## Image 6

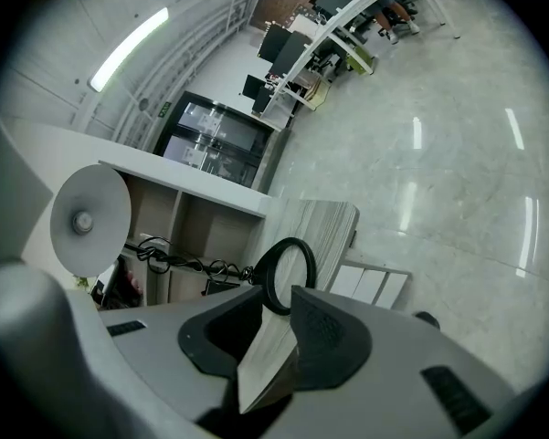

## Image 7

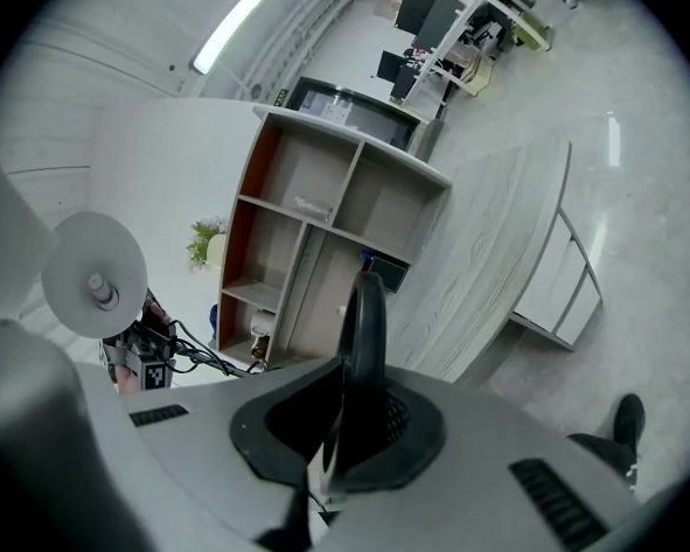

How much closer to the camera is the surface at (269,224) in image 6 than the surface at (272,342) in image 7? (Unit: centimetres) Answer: 18.7 cm
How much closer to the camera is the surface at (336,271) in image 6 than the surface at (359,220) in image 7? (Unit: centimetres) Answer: 41.9 cm
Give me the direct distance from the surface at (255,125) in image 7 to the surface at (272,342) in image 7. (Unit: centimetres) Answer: 78.7 cm
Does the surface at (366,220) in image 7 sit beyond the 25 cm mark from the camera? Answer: yes
